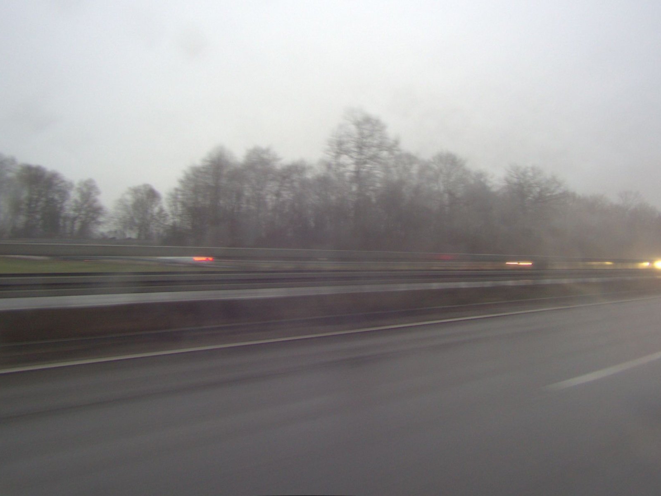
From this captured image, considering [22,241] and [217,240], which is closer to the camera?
[22,241]

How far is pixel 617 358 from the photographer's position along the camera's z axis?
6.03 metres

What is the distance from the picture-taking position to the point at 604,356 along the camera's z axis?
19.7 ft

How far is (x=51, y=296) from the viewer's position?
21.2 feet

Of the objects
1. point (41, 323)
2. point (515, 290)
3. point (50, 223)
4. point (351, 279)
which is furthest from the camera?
point (515, 290)

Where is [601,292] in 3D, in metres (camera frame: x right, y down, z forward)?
(10.63, 1.67, 16.53)

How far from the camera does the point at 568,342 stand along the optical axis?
704 centimetres

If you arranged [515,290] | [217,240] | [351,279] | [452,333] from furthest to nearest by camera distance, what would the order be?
[515,290]
[351,279]
[217,240]
[452,333]

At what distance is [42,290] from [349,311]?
570 cm

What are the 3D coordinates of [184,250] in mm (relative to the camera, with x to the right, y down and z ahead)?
(-2876, 49, 7829)

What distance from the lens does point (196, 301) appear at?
8.28 m

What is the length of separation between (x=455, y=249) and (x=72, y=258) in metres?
10.2

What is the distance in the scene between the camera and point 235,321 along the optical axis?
7399 mm

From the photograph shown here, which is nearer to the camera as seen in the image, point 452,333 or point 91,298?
point 91,298

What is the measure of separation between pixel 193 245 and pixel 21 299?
2911 millimetres

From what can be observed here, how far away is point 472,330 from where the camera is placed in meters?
8.01

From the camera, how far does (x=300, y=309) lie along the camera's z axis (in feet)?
27.6

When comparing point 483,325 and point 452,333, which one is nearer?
point 452,333

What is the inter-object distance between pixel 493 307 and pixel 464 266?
3.11m

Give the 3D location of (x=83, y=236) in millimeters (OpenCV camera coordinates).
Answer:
(-4276, -199, 6837)

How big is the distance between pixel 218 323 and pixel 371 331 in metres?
2.92

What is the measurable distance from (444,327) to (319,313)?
2503 millimetres

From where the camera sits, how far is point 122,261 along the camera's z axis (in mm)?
7270
